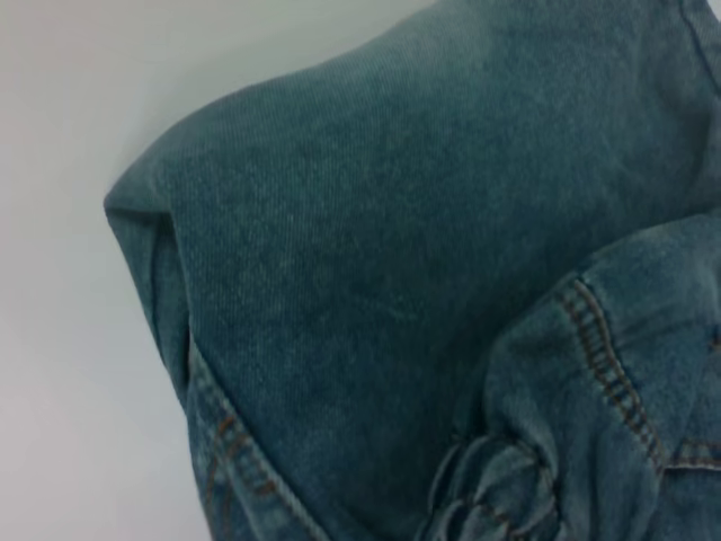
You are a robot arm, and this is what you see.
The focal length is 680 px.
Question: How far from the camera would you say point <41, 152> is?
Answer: 20.9 centimetres

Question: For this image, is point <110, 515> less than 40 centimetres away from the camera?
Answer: Yes

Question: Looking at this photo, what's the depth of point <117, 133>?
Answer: 21.7 centimetres

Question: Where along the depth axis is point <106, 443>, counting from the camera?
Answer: 20.2 centimetres

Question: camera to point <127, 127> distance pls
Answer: 21.9 centimetres

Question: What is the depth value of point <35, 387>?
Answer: 19.8 centimetres

